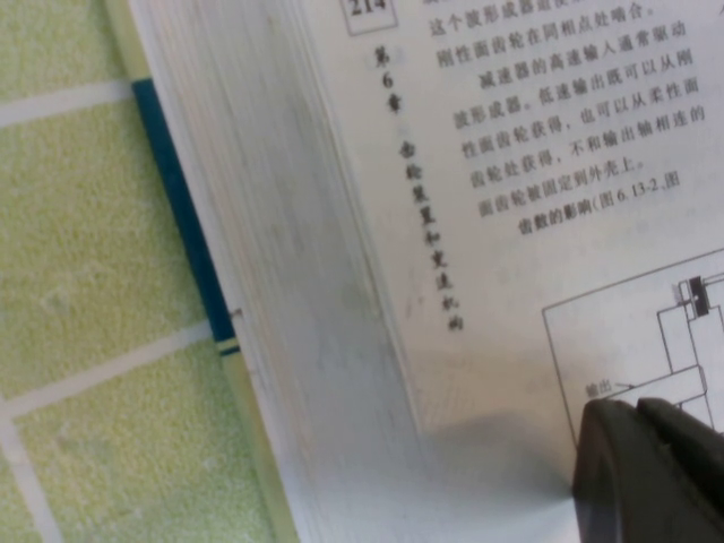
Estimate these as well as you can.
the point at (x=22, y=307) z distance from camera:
11.5 cm
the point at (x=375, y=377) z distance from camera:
13.9 cm
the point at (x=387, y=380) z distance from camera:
13.9 cm
